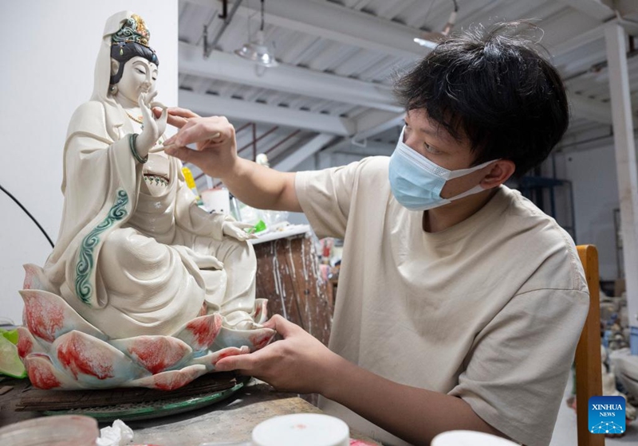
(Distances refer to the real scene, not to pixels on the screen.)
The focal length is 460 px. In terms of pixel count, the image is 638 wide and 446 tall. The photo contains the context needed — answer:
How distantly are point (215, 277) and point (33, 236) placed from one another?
95 cm

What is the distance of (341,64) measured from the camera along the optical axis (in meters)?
5.62

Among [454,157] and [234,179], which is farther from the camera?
[234,179]

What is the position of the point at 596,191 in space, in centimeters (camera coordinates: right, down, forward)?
(543, -62, 895)

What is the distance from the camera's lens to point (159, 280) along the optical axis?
1156 mm

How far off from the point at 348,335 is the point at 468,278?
48cm

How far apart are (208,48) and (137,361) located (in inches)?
164

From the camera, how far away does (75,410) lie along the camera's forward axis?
3.44ft

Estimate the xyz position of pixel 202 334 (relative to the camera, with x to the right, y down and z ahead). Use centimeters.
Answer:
(-29, 28, 114)

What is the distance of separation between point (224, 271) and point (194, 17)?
380 centimetres

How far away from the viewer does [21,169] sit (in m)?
1.77

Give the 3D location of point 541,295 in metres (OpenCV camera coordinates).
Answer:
(0.51, 0.17, 1.05)

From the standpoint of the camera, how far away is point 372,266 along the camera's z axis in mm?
1418

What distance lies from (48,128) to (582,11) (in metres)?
4.49

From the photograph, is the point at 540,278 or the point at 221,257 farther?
the point at 221,257

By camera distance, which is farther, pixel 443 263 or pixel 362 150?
pixel 362 150

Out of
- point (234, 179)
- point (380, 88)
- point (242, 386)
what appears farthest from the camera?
point (380, 88)

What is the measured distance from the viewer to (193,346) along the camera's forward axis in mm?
1141

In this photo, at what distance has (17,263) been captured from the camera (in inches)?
69.8

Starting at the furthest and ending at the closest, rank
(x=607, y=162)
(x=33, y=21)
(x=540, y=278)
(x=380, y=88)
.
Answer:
(x=607, y=162), (x=380, y=88), (x=33, y=21), (x=540, y=278)

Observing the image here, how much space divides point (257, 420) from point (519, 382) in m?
0.59

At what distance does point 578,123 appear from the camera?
27.9 feet

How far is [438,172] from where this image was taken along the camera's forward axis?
4.00ft
